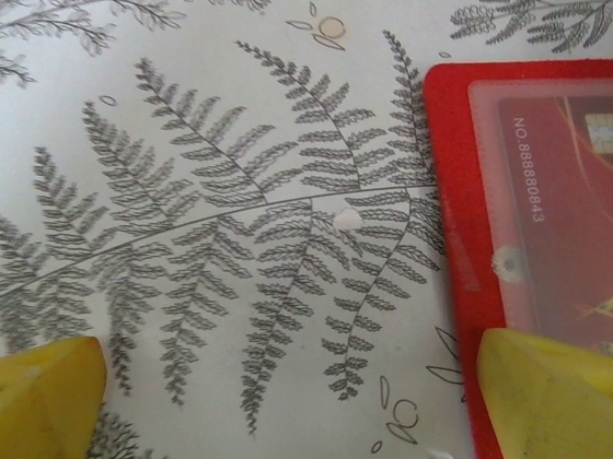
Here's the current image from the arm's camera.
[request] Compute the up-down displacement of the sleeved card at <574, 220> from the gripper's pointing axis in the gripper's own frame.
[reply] Up by 0.8 inches.
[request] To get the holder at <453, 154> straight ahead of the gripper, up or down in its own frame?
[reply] Up.
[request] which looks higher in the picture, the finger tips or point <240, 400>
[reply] The finger tips.
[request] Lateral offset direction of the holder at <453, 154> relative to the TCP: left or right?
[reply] Right.
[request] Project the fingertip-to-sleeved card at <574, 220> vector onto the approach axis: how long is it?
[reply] 0.9 inches.
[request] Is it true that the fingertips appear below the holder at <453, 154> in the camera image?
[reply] Yes.
